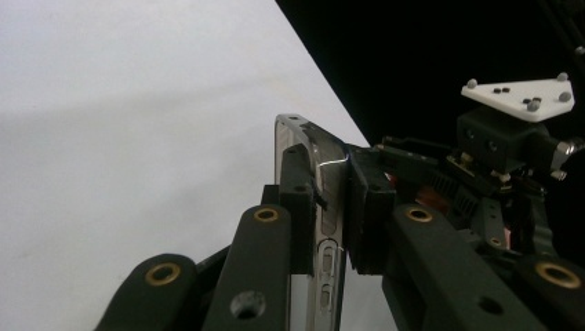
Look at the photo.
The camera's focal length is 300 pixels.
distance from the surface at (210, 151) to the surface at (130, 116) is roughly 70 mm
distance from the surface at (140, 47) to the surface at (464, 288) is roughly 298 mm
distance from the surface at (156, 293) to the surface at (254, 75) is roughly 339 mm
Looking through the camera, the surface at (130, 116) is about 231 mm away.
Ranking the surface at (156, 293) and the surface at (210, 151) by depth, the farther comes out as the surface at (210, 151).
